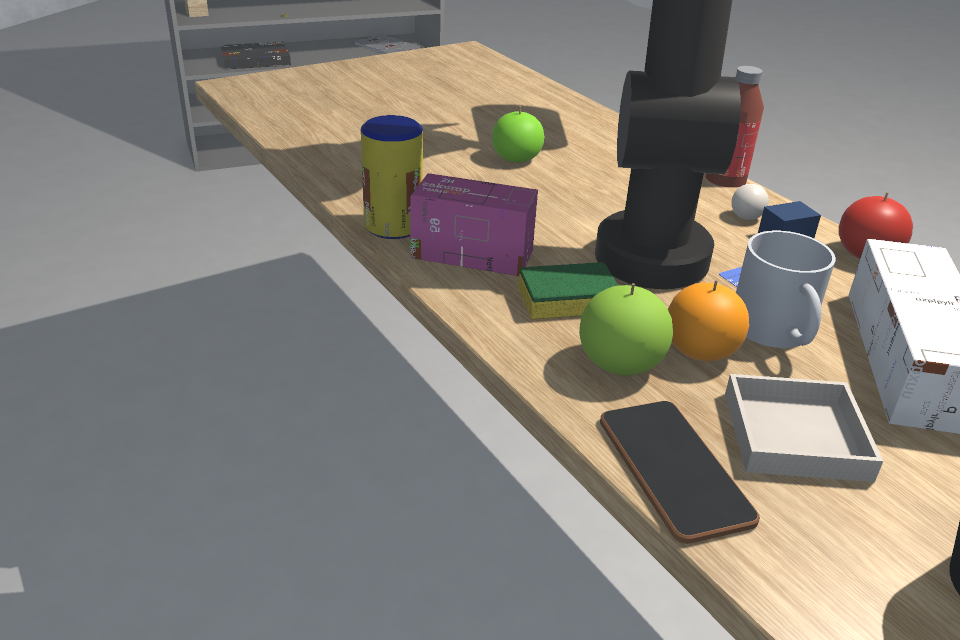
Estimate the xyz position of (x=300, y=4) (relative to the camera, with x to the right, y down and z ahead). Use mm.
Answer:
(-517, -909, 2494)

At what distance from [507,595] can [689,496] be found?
2.424ft

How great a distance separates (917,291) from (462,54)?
96.4 centimetres

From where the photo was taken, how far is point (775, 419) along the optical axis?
0.73 metres

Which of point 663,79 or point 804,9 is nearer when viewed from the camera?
point 663,79

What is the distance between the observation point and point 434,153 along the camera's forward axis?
116.5cm

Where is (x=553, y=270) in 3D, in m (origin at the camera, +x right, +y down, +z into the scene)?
(0.074, -0.050, 0.871)

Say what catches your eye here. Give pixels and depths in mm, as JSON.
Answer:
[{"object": "can", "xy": [390, 173], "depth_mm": 916}, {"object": "box", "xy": [911, 331], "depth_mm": 731}]

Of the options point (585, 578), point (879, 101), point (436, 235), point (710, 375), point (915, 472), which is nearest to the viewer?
point (915, 472)

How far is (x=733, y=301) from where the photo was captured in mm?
766

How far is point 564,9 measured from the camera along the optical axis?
4.15 metres

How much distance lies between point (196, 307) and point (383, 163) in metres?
1.15

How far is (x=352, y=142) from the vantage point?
1.18 m

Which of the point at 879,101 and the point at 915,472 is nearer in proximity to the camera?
the point at 915,472

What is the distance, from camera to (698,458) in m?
0.68

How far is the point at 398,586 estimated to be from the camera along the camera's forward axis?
4.329ft

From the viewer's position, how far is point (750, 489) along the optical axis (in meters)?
0.66

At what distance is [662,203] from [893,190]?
2.04 metres
